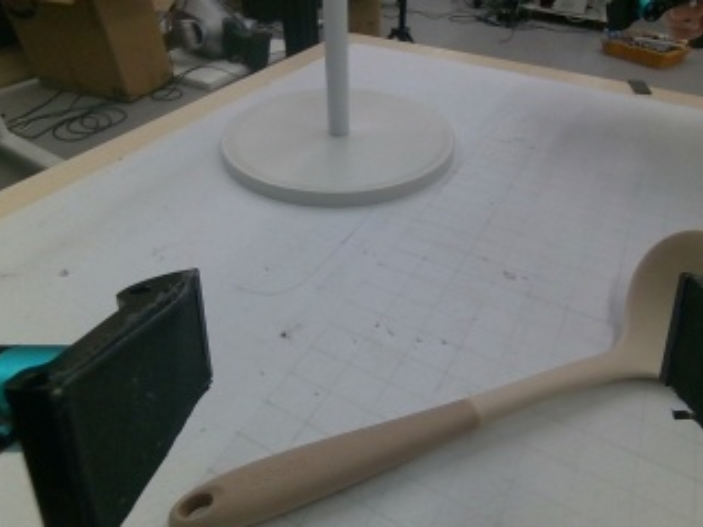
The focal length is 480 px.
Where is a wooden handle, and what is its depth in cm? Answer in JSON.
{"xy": [269, 488], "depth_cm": 18.6}
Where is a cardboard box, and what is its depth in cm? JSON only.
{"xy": [91, 40], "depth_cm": 186.8}
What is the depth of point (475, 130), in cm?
47.9
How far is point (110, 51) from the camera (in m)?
1.865
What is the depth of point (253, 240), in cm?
33.0
